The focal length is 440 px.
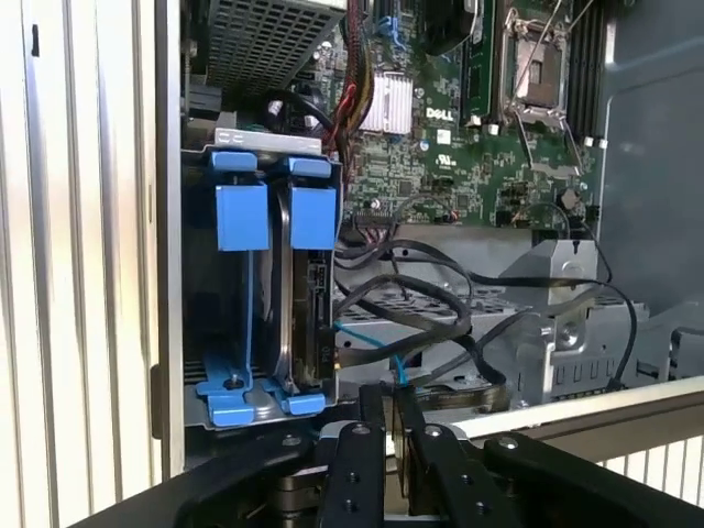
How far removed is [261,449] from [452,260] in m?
0.303

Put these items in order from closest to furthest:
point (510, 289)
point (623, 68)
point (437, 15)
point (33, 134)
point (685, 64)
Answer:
point (33, 134), point (437, 15), point (510, 289), point (685, 64), point (623, 68)

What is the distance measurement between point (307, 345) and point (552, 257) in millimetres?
213

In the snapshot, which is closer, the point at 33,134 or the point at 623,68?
the point at 33,134

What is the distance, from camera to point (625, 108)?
42.2cm

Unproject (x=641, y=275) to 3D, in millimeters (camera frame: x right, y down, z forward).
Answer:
(279, 5, 414)

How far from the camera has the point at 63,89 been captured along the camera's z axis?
0.924 ft

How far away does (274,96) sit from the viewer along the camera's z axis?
26.6cm

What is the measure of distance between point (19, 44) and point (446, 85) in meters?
0.302

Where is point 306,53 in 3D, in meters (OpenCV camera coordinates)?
(-0.023, -0.110, 0.219)

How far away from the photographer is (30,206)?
0.917ft

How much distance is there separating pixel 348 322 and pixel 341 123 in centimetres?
12.2

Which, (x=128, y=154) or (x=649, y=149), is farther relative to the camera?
(x=649, y=149)

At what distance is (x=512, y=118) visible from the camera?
39.0 centimetres

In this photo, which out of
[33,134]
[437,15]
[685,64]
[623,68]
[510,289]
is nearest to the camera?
[33,134]

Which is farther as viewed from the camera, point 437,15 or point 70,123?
point 437,15

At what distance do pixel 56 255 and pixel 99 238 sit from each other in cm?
2.8

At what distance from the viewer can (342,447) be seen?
0.110 meters

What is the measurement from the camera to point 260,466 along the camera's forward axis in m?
0.103

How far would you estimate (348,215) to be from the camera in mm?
338

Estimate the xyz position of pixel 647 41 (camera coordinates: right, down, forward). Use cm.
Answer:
(27.7, -21.4, 40.3)

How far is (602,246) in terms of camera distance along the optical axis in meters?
0.448

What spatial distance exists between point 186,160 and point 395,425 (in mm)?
127
